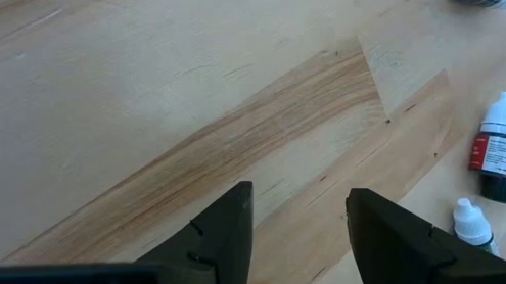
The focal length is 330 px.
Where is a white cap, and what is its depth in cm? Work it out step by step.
Location: (471, 224)
Edges: (457, 203), (482, 244)
Apparent size = √((482 - 457)² + (244 - 203)²) = 48 px
Actual size ≈ 2.6 cm
Distance from the camera = focal length · actual size / apparent size = 330 · 2.6 / 48 = 17.9 cm
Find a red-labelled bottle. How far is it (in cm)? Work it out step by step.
Location: (494, 141)
Edges: (487, 174), (504, 92)
Apparent size = √((504 - 487)² + (174 - 92)²) = 84 px
Actual size ≈ 4.8 cm
Distance from the camera = focal length · actual size / apparent size = 330 · 4.8 / 84 = 18.9 cm
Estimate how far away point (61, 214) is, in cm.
9.6
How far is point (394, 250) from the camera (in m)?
0.075
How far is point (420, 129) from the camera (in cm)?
16.8
